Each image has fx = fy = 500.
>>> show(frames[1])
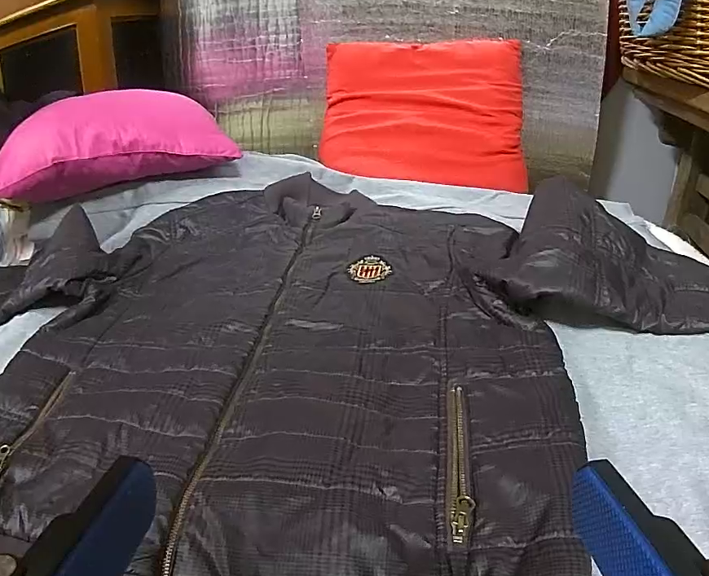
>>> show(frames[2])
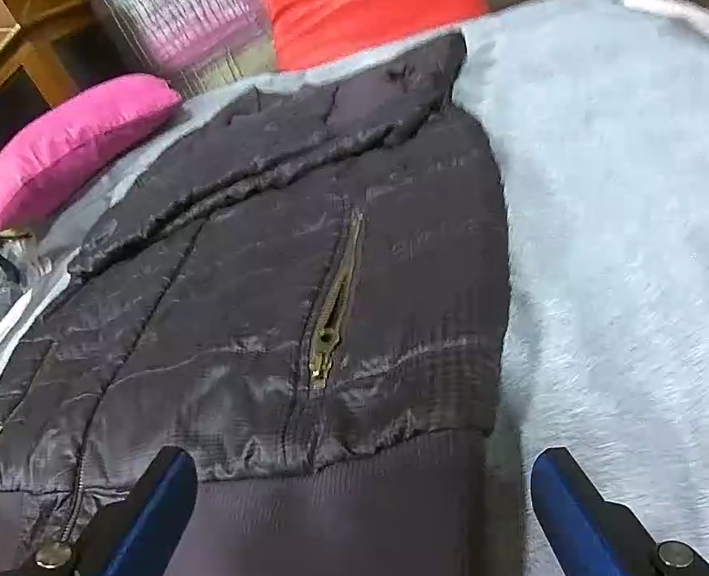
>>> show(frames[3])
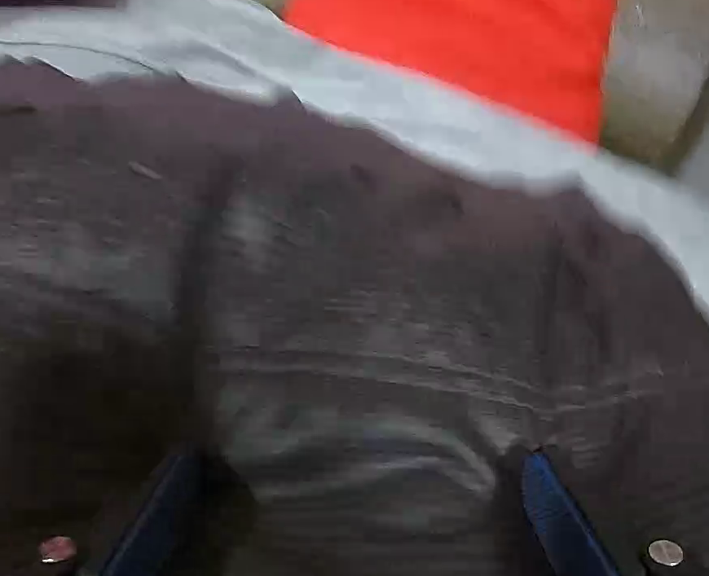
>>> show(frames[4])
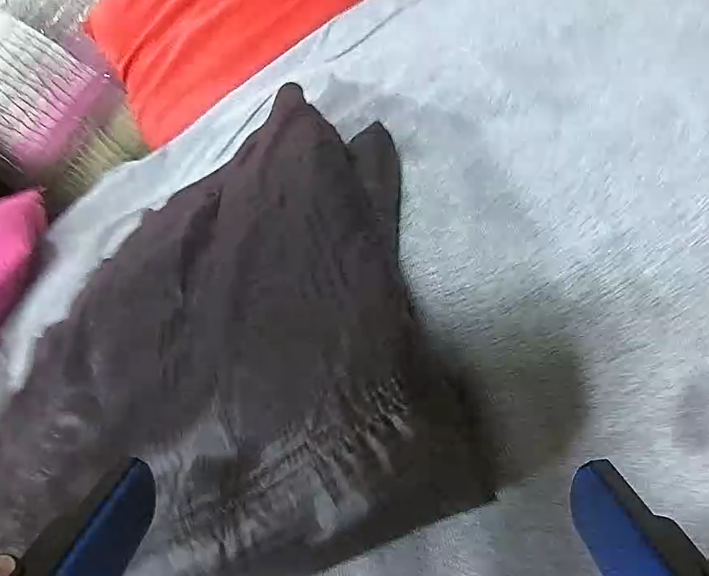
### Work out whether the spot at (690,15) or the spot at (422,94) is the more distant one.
The spot at (422,94).

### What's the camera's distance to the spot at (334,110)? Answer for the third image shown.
36.5 centimeters.

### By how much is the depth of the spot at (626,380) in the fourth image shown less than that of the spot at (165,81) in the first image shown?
96.9 centimeters.

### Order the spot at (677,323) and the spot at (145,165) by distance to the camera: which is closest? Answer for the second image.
The spot at (677,323).

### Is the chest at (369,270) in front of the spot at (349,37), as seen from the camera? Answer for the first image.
Yes.

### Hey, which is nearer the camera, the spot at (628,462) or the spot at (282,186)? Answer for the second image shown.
The spot at (628,462).

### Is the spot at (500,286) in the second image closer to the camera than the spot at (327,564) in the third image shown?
No.

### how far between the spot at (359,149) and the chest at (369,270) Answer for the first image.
44.4 centimeters.

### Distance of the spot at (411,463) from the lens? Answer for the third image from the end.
18.2 centimeters.

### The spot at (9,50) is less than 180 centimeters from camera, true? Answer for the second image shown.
Yes.

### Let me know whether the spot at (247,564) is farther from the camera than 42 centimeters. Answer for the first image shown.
No.

